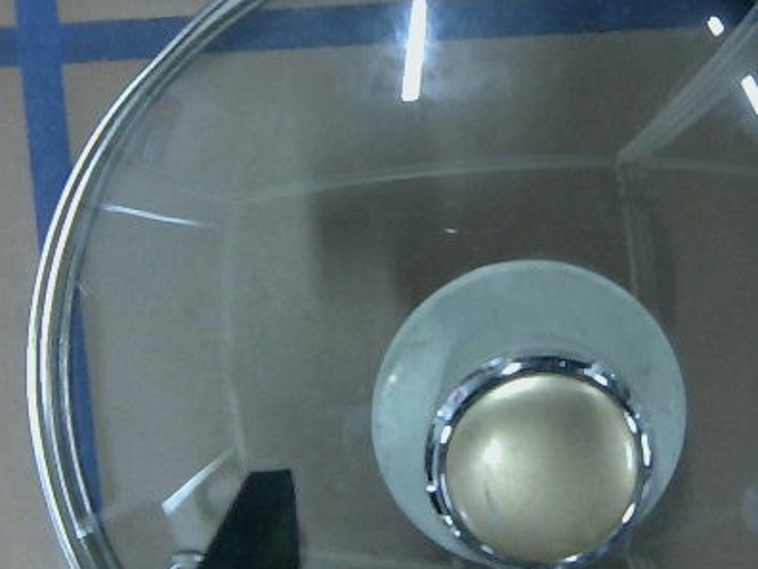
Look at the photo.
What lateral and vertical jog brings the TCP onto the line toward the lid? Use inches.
0.3 left; 1.5 up

